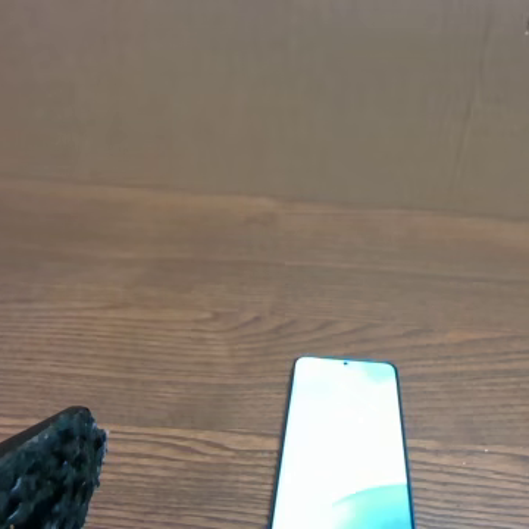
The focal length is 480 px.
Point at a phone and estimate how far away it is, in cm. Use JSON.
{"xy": [343, 472], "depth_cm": 26.9}
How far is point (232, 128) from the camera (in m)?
0.580
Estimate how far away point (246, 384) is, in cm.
33.4
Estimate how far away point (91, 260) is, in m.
0.453
